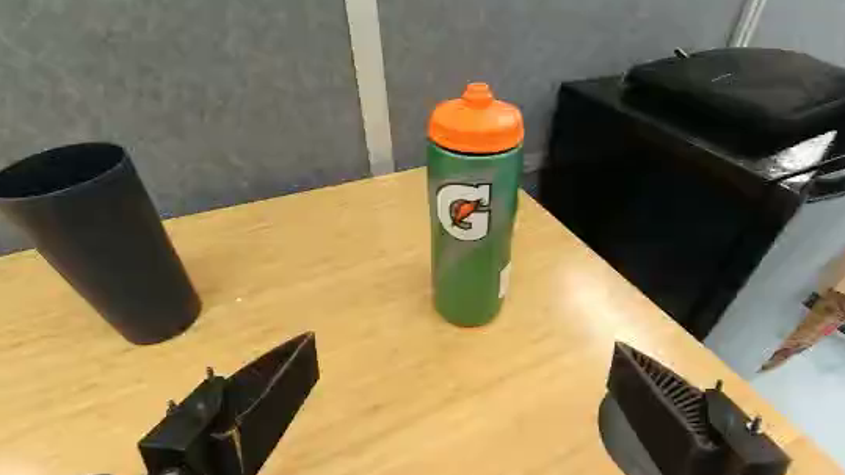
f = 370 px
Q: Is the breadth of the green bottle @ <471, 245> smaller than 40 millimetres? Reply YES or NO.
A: NO.
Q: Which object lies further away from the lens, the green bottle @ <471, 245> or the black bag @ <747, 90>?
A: The black bag.
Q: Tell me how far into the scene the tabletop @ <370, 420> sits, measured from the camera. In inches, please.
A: Approximately 11.8 inches.
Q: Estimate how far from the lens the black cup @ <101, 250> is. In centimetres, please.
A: Approximately 27.4 centimetres.
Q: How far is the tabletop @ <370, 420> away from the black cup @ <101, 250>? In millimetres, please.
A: Approximately 241 millimetres.
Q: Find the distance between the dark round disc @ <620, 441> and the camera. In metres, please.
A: Approximately 0.291 metres.
